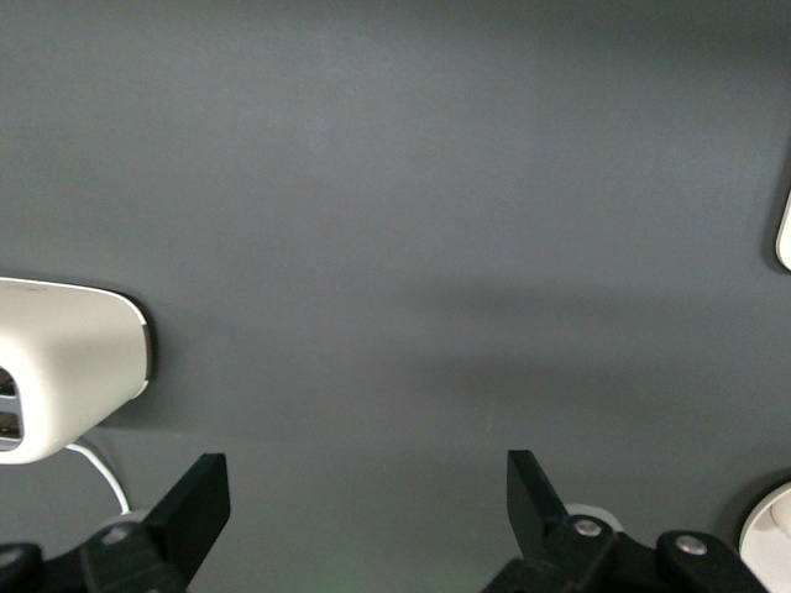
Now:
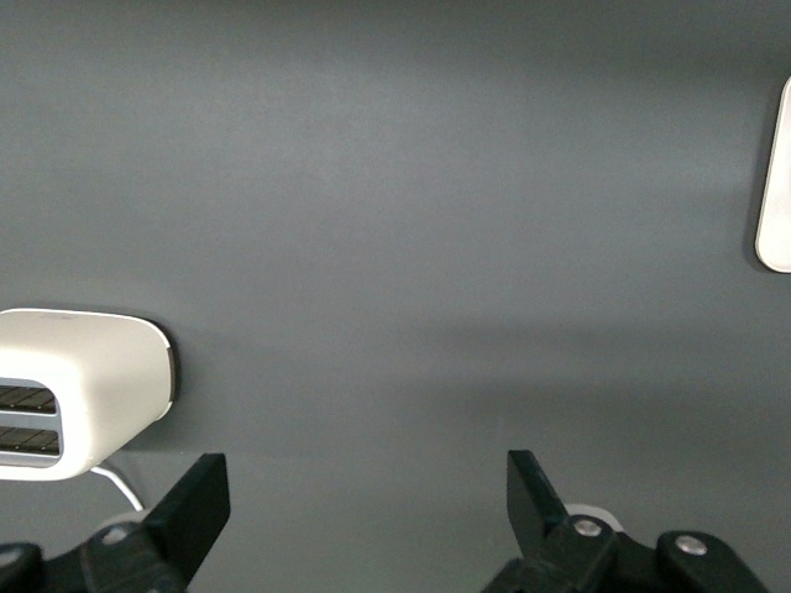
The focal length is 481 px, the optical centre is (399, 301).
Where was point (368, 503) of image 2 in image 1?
[350, 490]
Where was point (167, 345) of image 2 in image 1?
[142, 321]
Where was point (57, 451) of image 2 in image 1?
[18, 434]
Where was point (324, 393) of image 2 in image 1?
[307, 378]
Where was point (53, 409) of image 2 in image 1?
[12, 391]
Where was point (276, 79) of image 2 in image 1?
[263, 36]
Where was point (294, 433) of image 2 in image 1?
[276, 417]
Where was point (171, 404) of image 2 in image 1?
[147, 383]
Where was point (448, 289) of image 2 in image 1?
[442, 275]
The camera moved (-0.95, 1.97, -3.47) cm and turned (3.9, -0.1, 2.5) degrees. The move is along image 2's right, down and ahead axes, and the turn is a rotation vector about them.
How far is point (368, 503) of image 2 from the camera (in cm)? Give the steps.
In image 1: (350, 490)
Lens distortion: small
Corrected for the turn = (350, 490) rotated by (-3.9, 0.1, -2.5) degrees = (359, 531)
Shift in y = 531 - 503 = 28 px
Pixels from centre = 531 - 301 = 230 px
Depth = (focal length * move down - pixels from centre * move ahead) / shift = (481 * 1.97 - 230 * (-3.47)) / 28 = (947.57 - (-798.1)) / 28 = 1745.67 / 28 = 62.3 cm
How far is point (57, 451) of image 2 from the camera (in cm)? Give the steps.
In image 1: (18, 434)
Lens distortion: small
Corrected for the turn = (18, 434) rotated by (-3.9, 0.1, -2.5) degrees = (18, 487)
Shift in x = 18 - 57 = -39 px
Pixels from centre = 18 - 399 = -381 px
Depth = (focal length * move right - pixels from centre * move ahead) / shift = (481 * (-0.95) - (-381) * (-3.47)) / (-39) = (-456.95 - 1322.07) / (-39) = -1779.02 / (-39) = 45.6 cm
